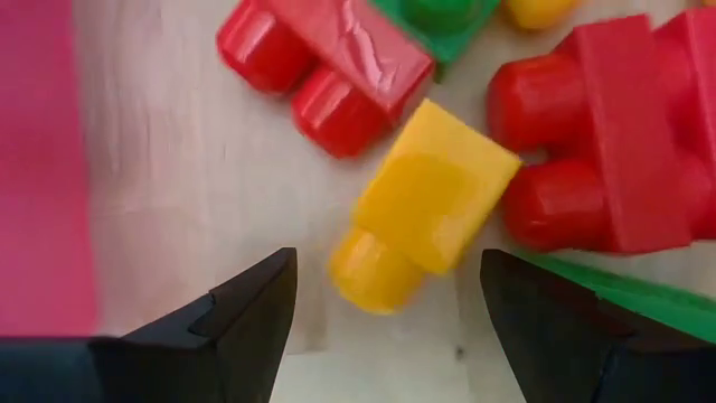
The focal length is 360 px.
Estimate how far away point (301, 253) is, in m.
0.126
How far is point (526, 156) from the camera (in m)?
0.120
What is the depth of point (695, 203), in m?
0.093
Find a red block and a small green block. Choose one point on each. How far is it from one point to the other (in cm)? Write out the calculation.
Red block: pixel (577, 99), depth ~ 9.6 cm
Small green block: pixel (443, 22), depth ~ 10.0 cm
Difference across the image ~ 4.1 cm
Depth difference = 10.0 - 9.6 = 0.4 cm
Distance = sqrt(difference across the image**2 + depth difference**2) = sqrt(4.1**2 + 0.4**2) = 4.1 cm
